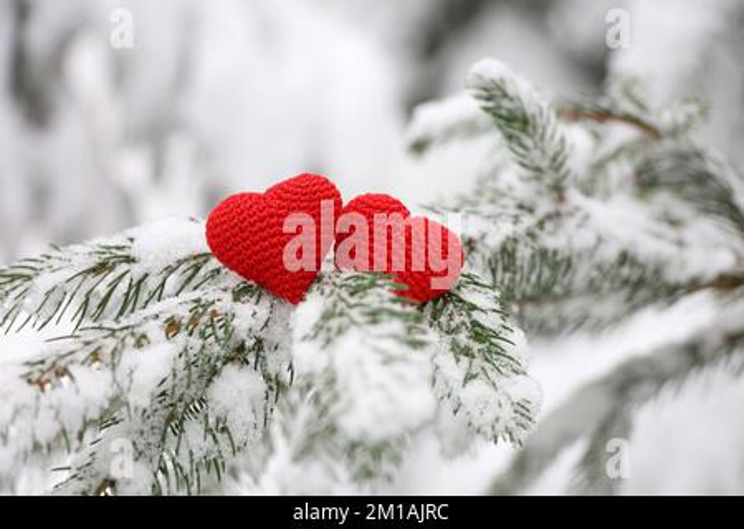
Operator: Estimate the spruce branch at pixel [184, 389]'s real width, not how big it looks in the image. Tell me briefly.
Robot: 7.7 centimetres
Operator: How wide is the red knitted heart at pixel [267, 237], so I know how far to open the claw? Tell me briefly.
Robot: Maybe 5.8 centimetres.
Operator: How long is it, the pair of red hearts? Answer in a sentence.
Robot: I make the pair of red hearts about 11.2 centimetres.
